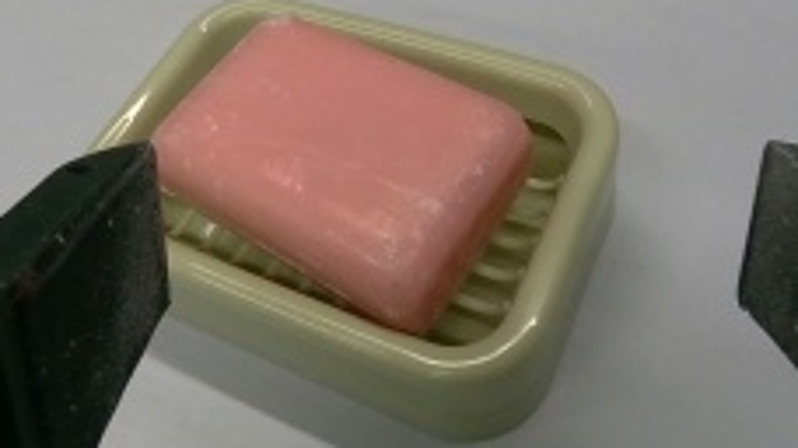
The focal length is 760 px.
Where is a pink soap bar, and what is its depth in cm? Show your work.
Pixel: (327, 148)
Edges: (212, 70), (485, 241)
Size in pixels = √((485 − 212)² + (241 − 70)²) = 322 px
Real size ≈ 7.6 cm
Depth = focal length × real size / size in pixels = 760 × 7.6 / 322 = 17.9 cm
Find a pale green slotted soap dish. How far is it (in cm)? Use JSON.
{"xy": [456, 379], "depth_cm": 14.7}
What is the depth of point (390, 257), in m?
0.15
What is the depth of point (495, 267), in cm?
17.0
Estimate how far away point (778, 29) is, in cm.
22.3
